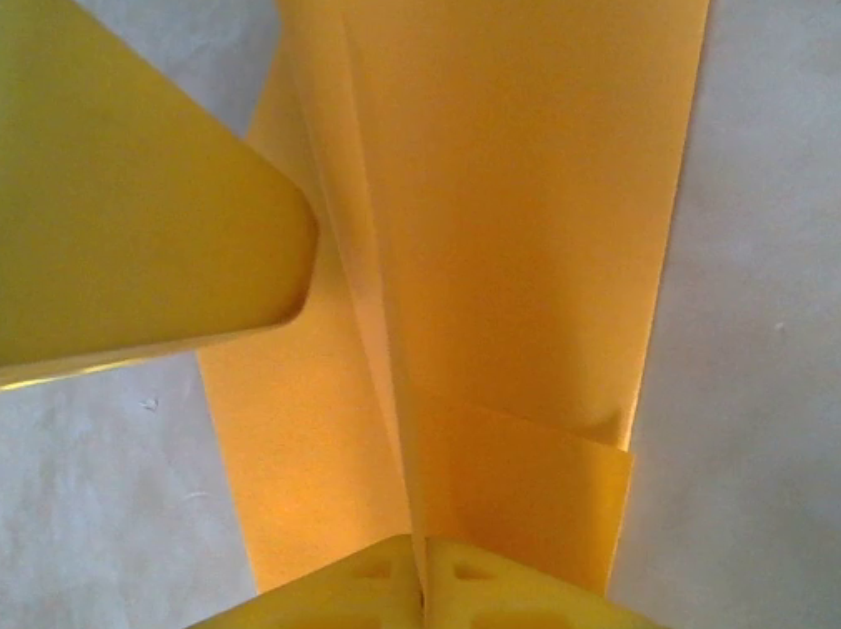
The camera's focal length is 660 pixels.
**What forward advance puts the fingertips level with the paper seen at (493, 72)? I need it in centimetres. Return JSON.**
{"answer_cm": 4.4}

**Is the paper seen at (493, 72) further left than the gripper is? Return JSON.**
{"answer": false}

**What's the image-vertical offset of the paper seen at (493, 72) from the gripper's line in the wrist camera? I need it in centimetres. Return JSON. Count down as positive.**
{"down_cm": -6.3}

